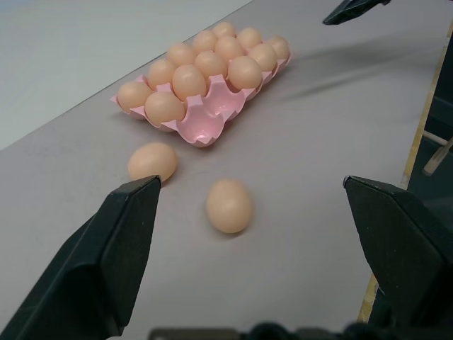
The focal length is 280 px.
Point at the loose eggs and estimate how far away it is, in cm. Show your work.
Position in the image: (230, 205)
Opposite edges: (226, 179), (232, 233)
Size in pixels = √((232 - 226)² + (233 - 179)²) = 54 px
Real size ≈ 4.2 cm
Depth = focal length × real size / size in pixels = 280 × 4.2 / 54 = 21.8 cm
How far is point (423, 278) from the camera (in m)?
0.064
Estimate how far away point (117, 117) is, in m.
0.331
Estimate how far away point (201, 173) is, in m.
0.267
